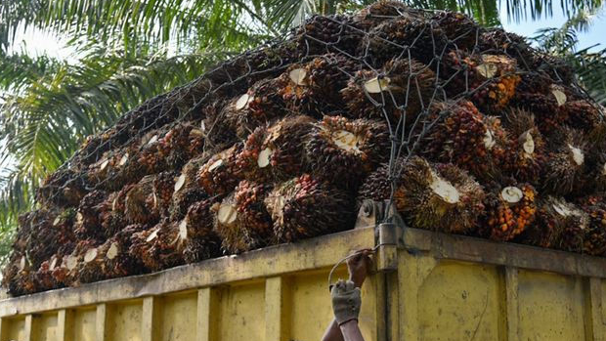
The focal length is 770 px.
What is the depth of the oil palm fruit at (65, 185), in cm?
516.6
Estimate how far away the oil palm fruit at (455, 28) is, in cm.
383.8
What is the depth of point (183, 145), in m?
4.23
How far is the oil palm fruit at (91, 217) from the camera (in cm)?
476.6
